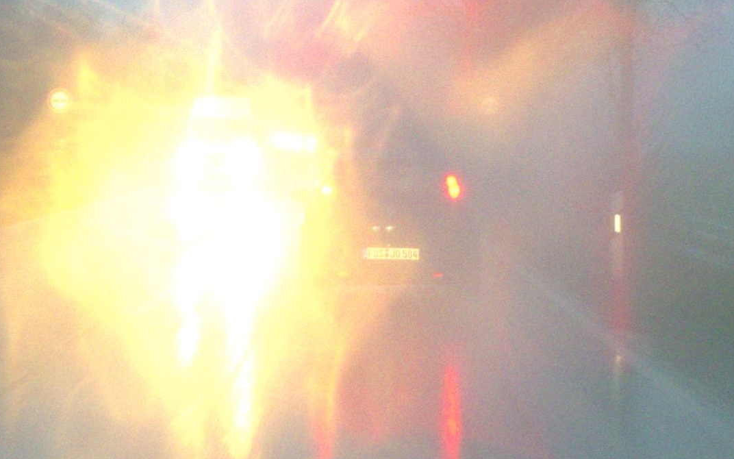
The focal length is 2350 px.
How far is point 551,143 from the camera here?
5749 cm

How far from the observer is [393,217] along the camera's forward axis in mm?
20450

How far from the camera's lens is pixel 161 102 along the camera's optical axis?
189 ft

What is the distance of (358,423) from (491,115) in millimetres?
37276

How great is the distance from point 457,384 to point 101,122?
38.0m

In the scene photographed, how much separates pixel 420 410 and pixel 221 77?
3779cm

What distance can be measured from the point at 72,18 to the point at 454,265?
38.0 meters

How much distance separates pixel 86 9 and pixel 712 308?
3997 centimetres

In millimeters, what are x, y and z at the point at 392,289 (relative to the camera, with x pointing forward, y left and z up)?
(20361, -225, -515)

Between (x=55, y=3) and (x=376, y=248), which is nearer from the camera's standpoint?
(x=376, y=248)

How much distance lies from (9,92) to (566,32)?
13.6 metres

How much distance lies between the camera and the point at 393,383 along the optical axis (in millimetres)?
20396

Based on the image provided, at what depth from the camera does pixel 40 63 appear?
57189 millimetres

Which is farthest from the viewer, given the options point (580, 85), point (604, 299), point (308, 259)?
point (580, 85)

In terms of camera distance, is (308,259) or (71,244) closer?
(308,259)

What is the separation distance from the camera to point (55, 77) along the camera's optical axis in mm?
57259

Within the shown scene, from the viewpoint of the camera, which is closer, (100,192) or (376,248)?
(376,248)

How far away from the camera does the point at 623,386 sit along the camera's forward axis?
24.6 metres

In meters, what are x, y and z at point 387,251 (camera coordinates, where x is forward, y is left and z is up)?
(20.37, -0.18, -0.19)

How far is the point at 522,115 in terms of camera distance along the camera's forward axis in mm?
57276

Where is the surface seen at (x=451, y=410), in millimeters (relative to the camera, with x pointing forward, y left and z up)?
(20547, -737, -1571)

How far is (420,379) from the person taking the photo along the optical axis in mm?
20350

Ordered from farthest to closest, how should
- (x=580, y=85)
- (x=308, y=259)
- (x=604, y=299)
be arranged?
(x=580, y=85), (x=604, y=299), (x=308, y=259)
